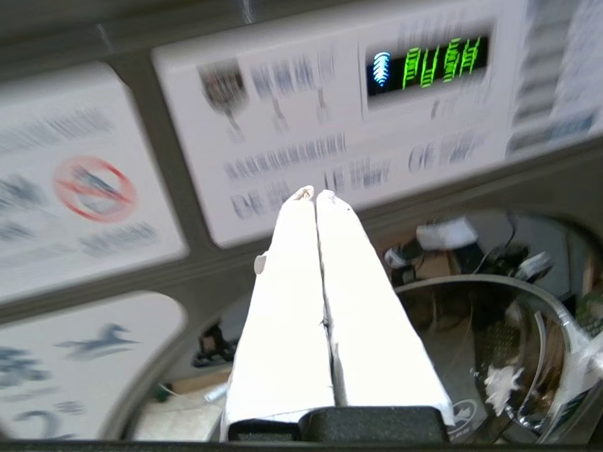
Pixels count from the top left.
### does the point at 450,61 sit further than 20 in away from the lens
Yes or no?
No.

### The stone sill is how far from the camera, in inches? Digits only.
No stone sill in view.

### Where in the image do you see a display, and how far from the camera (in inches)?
428,63, 9.0 in

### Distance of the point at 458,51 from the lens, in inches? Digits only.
9.1

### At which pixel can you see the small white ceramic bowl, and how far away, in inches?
Small white ceramic bowl not found.

